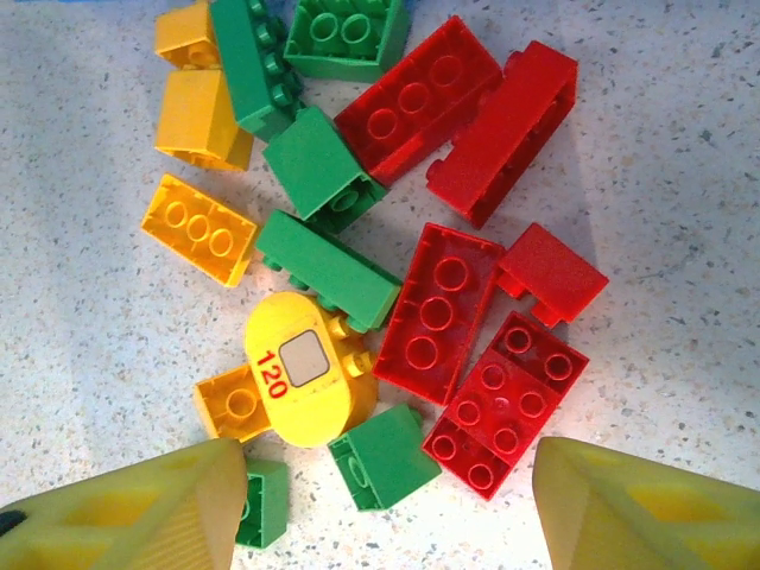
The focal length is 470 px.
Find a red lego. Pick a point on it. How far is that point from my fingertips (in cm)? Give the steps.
Where the fingertips would meet: at (388, 462), depth ≈ 9.3 cm
Red lego: at (429, 95), depth ≈ 18.4 cm
Forward = object depth - fingertip depth = 18.4 - 9.3 = 9.1 cm
Right of the fingertips ≈ 1.7 cm
Down from the fingertips ≈ -11.2 cm
Distance = sqrt(forward^2 + right^2 + down^2) = sqrt(9.1^2 + 1.7^2 + (-11.2)^2) = 14.5 cm
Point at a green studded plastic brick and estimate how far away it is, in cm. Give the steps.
Pixel: (384, 463)
Opposite edges: (368, 421), (406, 496)
Size in the image = sqrt((406 - 368)^2 + (496 - 421)^2) = 84 px
Real size ≈ 3.1 cm
Depth = focal length * real size / size in the image = 470 * 3.1 / 84 = 17.3 cm
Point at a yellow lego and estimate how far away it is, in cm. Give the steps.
Pixel: (310, 362)
Opposite edges: (283, 293), (339, 435)
Size in the image = sqrt((339 - 283)^2 + (435 - 293)^2) = 153 px
Real size ≈ 6.1 cm
Depth = focal length * real size / size in the image = 470 * 6.1 / 153 = 18.7 cm
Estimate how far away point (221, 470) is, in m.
0.081
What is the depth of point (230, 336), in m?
0.235
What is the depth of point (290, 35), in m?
0.207
